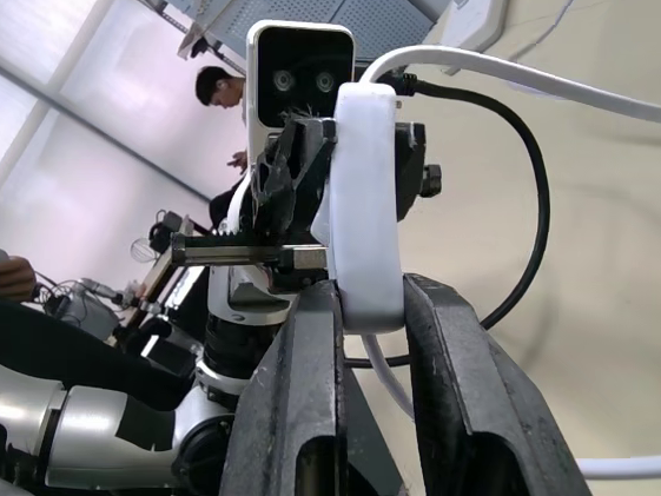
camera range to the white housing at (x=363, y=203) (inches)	3.8
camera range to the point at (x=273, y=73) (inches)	7.6
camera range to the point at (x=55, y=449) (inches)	11.3
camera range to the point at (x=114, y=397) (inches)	12.9
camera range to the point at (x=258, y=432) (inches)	2.4
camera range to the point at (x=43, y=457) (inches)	11.3
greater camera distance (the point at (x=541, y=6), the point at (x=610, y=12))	point at (x=541, y=6)
